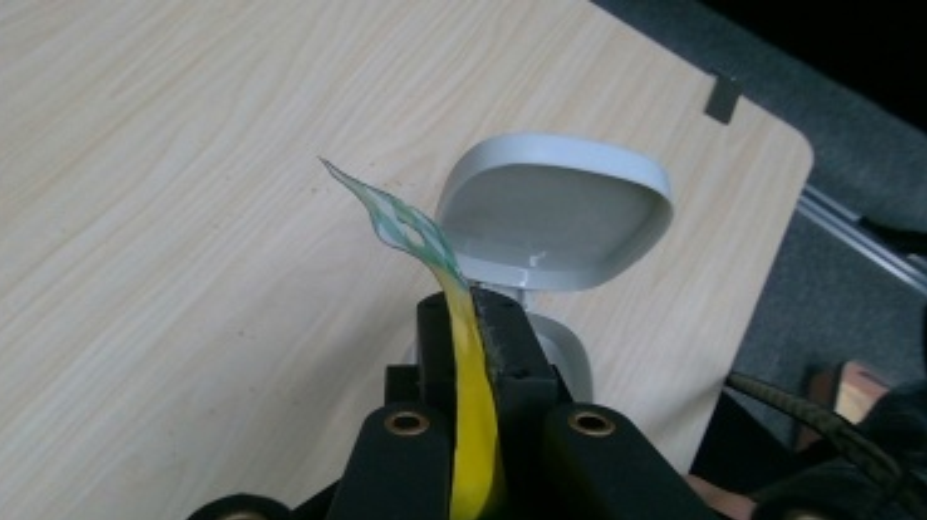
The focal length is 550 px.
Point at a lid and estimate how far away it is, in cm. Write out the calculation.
Location: (556, 202)
Edges: (441, 205), (669, 219)
Size in the image = √((669 − 441)² + (219 − 205)²) = 228 px
Physical size ≈ 7.3 cm
Distance from the camera = focal length × physical size / size in the image = 550 × 7.3 / 228 = 17.6 cm
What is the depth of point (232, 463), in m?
0.279
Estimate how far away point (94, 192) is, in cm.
31.8
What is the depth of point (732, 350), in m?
0.349
